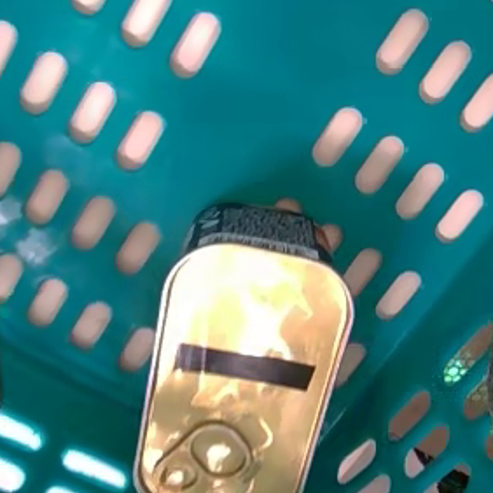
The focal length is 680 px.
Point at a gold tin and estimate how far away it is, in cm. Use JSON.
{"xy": [243, 401], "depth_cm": 21.4}
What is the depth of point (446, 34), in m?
0.22
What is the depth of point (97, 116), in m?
0.23
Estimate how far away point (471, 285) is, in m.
0.25
